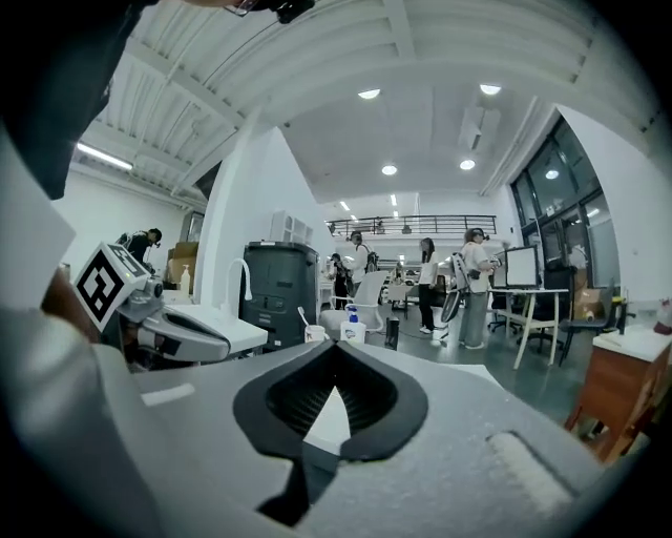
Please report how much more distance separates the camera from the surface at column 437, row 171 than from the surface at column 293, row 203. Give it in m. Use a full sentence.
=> The additional distance from the camera to the surface at column 437, row 171, beyond the surface at column 293, row 203, is 1.68 m.
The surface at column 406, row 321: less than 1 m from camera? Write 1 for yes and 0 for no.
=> 0
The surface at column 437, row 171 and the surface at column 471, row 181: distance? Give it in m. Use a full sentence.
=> The direct distance between the surface at column 437, row 171 and the surface at column 471, row 181 works out to 1.47 m.
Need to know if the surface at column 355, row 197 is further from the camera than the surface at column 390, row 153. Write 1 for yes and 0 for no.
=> 1
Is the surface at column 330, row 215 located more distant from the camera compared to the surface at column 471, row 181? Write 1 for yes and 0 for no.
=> 1
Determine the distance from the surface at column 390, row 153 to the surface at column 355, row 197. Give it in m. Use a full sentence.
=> The estimated distance from the surface at column 355, row 197 to the surface at column 390, row 153 is 2.43 m.
